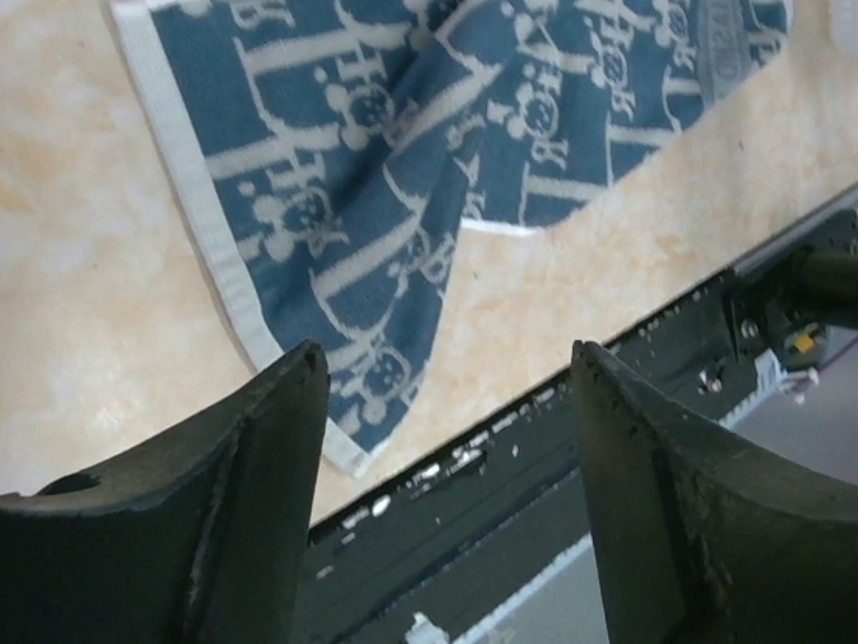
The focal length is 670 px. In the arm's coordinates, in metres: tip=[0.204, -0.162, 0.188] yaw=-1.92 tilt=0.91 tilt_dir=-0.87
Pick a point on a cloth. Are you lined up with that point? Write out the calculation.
Cloth: at (397, 96)
Going straight down, the gripper lands at: (233, 274)
Offset right in the image ≈ 0.077 m
Offset up in the image ≈ 0.082 m
Image right, in the arm's axes = (cos(yaw), sin(yaw)) = (cos(-1.92), sin(-1.92)) = (-0.342, -0.940)
Image up, in the arm's axes = (-sin(yaw), cos(yaw)) = (0.940, -0.342)
Move = offset right × image right + offset up × image up = 0.077 × (-0.342, -0.940) + 0.082 × (0.940, -0.342) = (0.051, -0.100) m
Goal = tip + move = (0.204, -0.162) + (0.051, -0.100) = (0.255, -0.262) m
Distance to move = √(0.051² + (-0.100)²) = 0.112 m
Lined up (within 0.02 m)? 0.112 ≥ 0.02, so no
